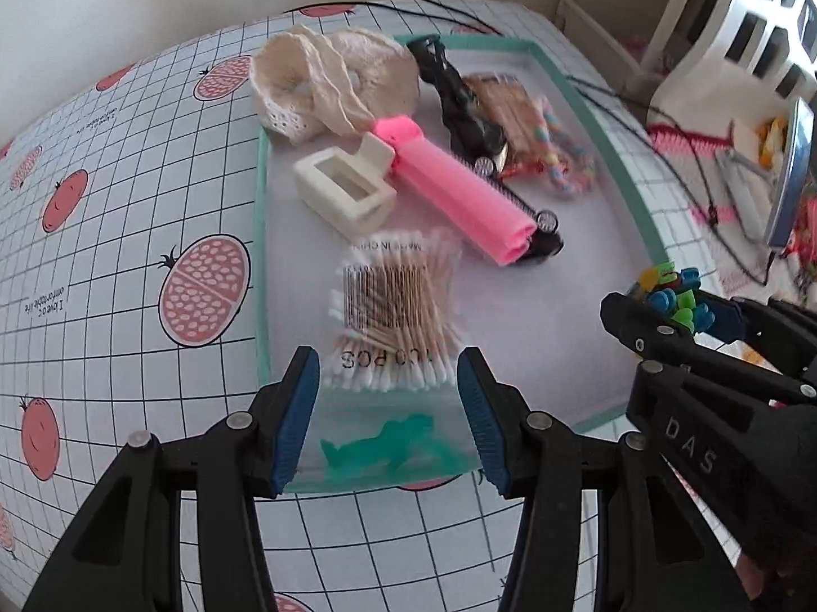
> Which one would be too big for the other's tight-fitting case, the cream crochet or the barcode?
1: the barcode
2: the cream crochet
2
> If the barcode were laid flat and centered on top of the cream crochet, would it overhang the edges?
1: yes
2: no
2
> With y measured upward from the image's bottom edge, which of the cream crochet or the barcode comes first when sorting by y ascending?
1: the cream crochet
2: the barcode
2
